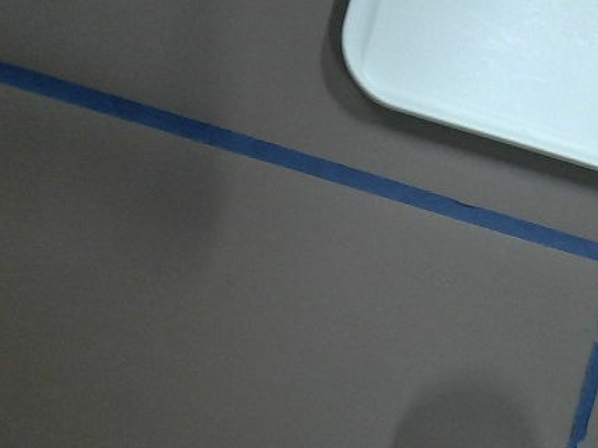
If I drew a straight line from the point at column 341, row 410 to the point at column 562, row 445, how long would it be?
[A] 23 centimetres
[B] 83 centimetres
[C] 12 centimetres
[D] 44 centimetres
C
distance from camera to the point at column 140, row 102?
[A] 61 centimetres
[B] 32 centimetres
B
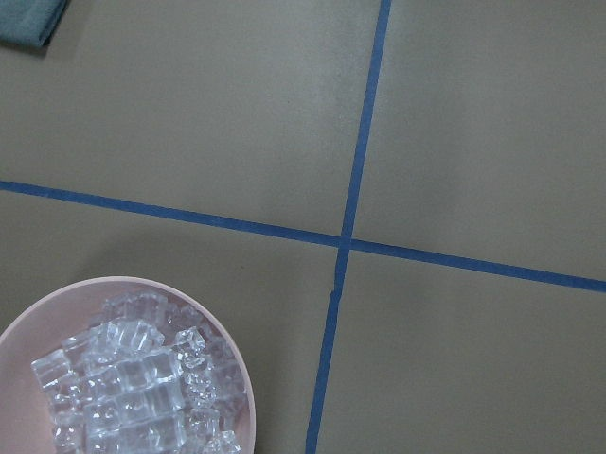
If I drew a straight line from the point at column 319, row 279 to the point at column 210, row 35, how long would it be?
[A] 125 centimetres
[B] 12 centimetres
[C] 58 centimetres
[D] 27 centimetres
D
distance from camera to the point at column 319, row 279?
[A] 164 centimetres
[B] 40 centimetres
[C] 81 centimetres
[D] 20 centimetres
B
